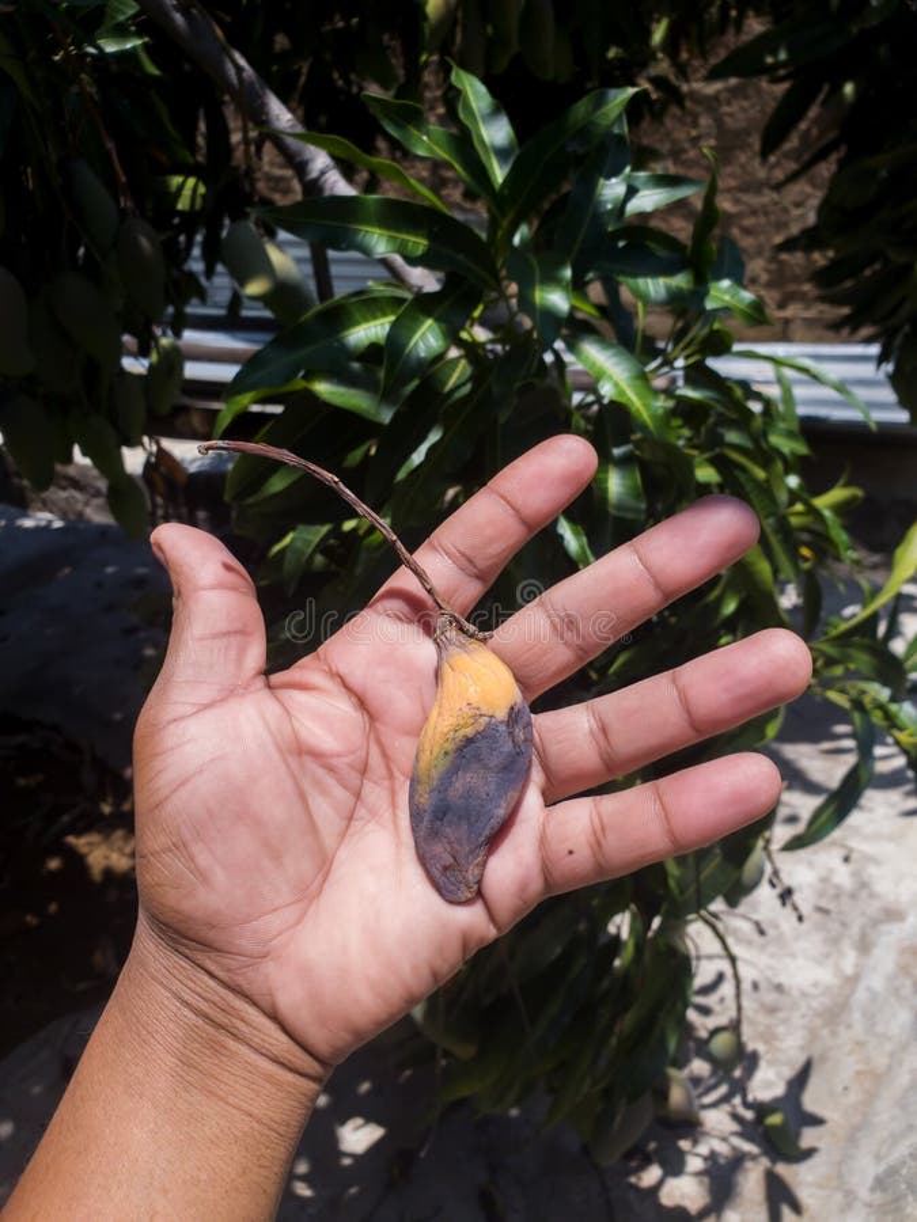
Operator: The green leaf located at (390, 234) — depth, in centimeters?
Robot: 81.1 cm, roughly.
